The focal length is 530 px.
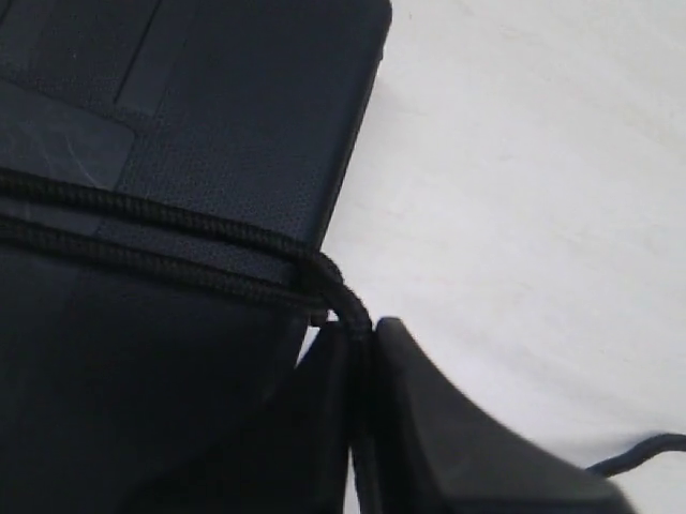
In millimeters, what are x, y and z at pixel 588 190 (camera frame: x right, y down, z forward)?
(129, -24, 278)

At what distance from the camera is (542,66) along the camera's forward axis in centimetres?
28.3

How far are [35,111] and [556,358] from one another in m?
0.237

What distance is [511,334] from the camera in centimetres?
25.4

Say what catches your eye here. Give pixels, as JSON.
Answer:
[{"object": "case", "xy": [237, 119]}]

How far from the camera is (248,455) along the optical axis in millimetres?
65

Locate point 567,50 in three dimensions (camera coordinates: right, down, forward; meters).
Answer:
(0.122, -0.100, 0.289)

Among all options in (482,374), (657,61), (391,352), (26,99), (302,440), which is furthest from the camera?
(657,61)

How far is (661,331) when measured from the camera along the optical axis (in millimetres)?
276

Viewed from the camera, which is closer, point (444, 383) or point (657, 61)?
point (444, 383)

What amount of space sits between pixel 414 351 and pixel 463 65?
0.208 meters

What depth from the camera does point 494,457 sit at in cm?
6.3

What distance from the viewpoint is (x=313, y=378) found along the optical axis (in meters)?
0.088

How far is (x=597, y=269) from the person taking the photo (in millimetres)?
271

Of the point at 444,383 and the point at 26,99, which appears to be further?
the point at 26,99

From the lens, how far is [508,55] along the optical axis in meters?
0.278

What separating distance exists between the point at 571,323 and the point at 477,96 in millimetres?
123

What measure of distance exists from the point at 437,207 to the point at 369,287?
0.052 metres
